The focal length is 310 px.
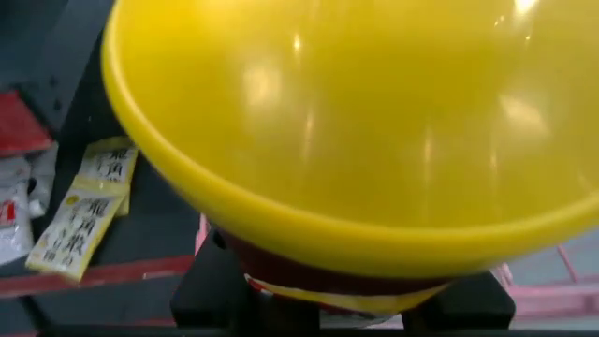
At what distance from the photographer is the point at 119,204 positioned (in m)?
0.605

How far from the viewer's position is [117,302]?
0.930m

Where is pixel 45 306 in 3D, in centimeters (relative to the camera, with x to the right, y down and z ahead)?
(-77.9, 41.6, 94.5)

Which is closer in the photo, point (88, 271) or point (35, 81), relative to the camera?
point (35, 81)

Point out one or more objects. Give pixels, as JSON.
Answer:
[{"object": "yellow lid", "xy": [375, 122]}]

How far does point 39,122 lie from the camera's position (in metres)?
0.204

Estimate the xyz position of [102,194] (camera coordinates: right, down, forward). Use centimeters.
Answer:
(-39.7, 4.7, 61.9)

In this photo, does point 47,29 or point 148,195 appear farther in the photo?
point 148,195

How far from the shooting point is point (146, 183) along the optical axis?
2.122 feet

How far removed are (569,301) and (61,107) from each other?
460 millimetres

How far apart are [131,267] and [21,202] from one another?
0.264m

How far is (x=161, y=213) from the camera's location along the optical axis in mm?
611

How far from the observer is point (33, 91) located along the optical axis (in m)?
0.201

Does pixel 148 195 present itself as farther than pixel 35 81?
Yes

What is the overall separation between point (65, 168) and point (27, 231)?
0.150 metres

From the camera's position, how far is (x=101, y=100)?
1.983 ft

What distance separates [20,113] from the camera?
0.203 meters

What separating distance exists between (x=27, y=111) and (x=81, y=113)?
1.675 ft
